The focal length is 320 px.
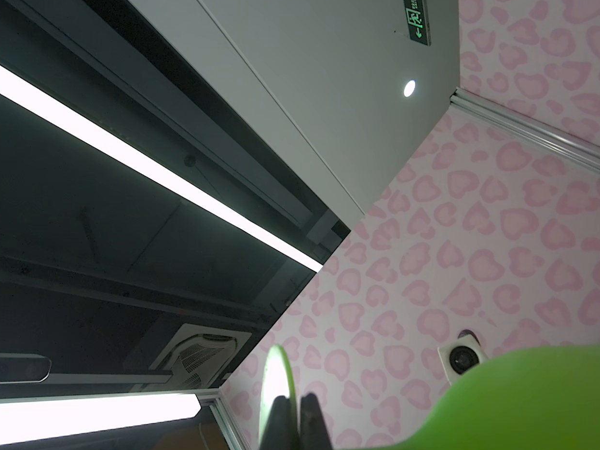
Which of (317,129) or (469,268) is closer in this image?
(469,268)

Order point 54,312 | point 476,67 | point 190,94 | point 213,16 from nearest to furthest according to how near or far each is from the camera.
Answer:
point 476,67 → point 213,16 → point 190,94 → point 54,312

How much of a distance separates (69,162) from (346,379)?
2215 mm

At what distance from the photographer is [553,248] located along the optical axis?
0.70 metres

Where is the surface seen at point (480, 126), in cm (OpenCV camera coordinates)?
(46.1, -23.6, 84.5)

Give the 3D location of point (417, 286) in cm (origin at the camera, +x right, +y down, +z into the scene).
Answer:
(28.8, 14.2, 79.8)

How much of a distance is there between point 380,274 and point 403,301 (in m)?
0.09

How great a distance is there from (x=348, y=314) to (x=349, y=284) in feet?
0.24

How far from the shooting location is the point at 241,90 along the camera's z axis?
69.03 inches

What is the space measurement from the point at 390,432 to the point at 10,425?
0.71 metres

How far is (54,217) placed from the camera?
2.23m

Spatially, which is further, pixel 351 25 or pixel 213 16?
pixel 351 25

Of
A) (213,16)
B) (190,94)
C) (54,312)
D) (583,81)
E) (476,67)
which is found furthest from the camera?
(54,312)

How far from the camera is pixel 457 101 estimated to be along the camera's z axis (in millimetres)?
868

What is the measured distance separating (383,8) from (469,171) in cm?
159.3

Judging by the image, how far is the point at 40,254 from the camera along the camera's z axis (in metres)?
2.29

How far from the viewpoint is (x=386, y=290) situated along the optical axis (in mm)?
830

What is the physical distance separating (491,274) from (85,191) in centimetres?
249.0

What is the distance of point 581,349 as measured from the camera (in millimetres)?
136

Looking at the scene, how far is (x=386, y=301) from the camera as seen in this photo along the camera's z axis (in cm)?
82.2

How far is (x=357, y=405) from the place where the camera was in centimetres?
77.3

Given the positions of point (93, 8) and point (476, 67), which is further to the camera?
point (93, 8)

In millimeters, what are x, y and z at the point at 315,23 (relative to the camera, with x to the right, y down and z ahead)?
(83, -1024, 1783)
